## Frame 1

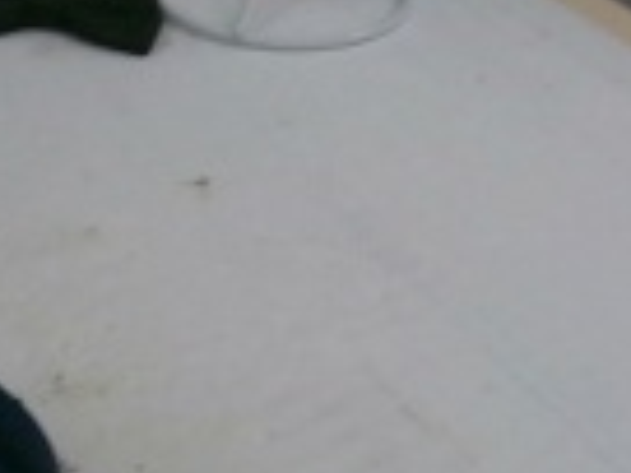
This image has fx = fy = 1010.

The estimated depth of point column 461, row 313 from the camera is 33.3cm.
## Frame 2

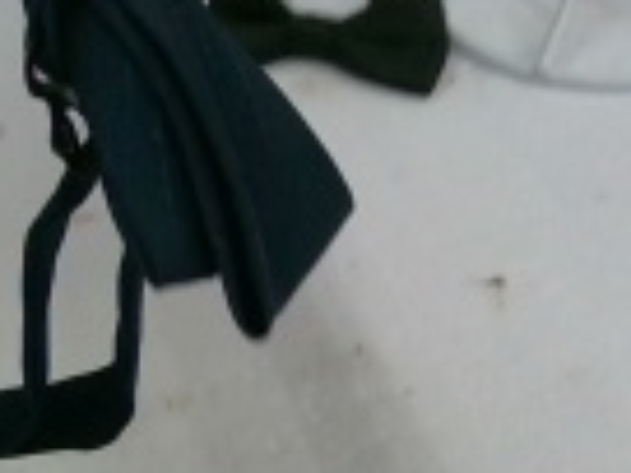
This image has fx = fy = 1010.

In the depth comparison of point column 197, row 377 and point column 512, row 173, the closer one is point column 197, row 377.
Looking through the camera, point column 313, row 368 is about 28.0cm away.
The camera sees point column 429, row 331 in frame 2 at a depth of 28.9cm.
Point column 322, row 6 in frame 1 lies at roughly 51.7cm from the camera.
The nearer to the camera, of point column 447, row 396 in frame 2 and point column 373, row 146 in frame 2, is point column 447, row 396 in frame 2.
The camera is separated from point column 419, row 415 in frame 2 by 26.6cm.
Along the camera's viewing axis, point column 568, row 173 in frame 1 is 41.0cm out.
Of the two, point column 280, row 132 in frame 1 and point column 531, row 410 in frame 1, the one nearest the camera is point column 531, row 410 in frame 1.
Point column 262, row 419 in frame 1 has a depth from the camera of 28.7cm.
